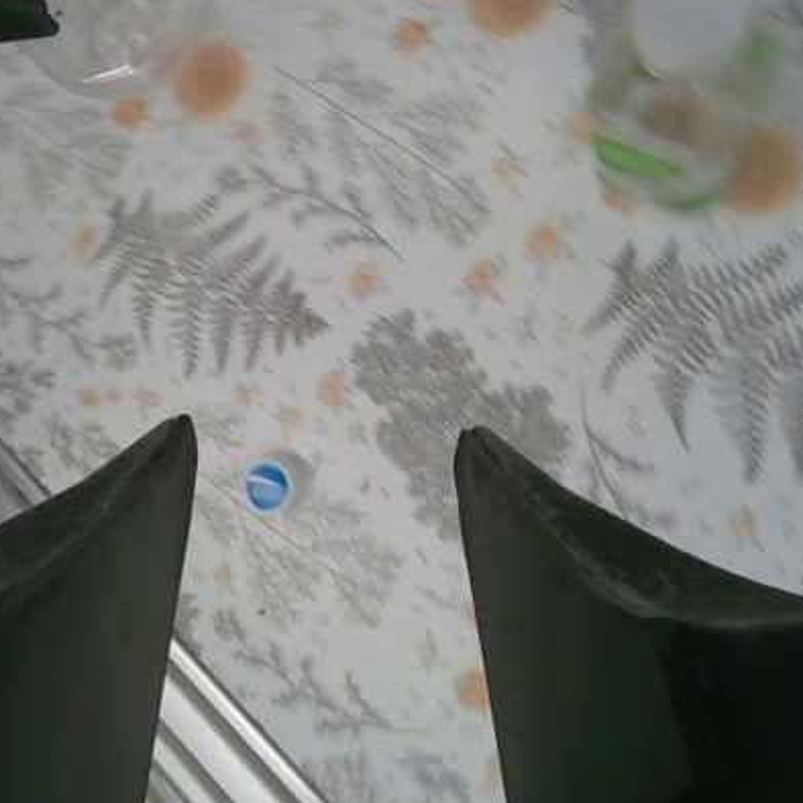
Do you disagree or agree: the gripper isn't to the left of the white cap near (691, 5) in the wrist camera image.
Disagree
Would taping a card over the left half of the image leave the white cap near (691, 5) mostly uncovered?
Yes
